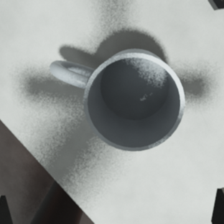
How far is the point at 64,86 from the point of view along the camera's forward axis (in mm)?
276

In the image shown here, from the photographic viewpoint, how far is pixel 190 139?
27.8 cm

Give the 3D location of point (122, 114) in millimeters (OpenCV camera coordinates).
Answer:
(10, 2, 273)

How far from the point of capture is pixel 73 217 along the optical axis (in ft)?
1.755

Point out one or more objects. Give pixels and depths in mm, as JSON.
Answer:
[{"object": "mug", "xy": [128, 98], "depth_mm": 269}]

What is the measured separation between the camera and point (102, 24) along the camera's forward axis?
0.843 feet

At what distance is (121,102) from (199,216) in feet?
0.501

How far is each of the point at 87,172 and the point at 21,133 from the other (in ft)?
0.268

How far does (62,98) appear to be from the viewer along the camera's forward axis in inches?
10.98

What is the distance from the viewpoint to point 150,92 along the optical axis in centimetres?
26.5

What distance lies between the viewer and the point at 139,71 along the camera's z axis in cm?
26.1

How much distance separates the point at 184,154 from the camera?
11.14 inches

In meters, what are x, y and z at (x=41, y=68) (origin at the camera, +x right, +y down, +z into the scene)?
(-0.069, -0.043, 0.273)
